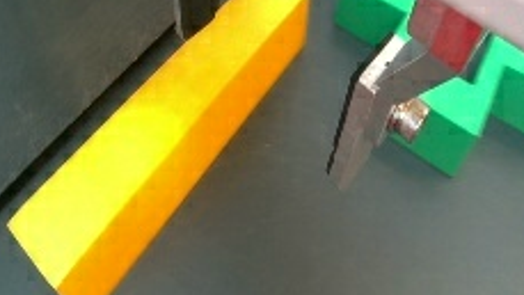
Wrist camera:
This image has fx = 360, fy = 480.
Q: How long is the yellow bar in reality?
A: 7.8in or so.
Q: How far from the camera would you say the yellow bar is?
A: I'd estimate 7.0in.
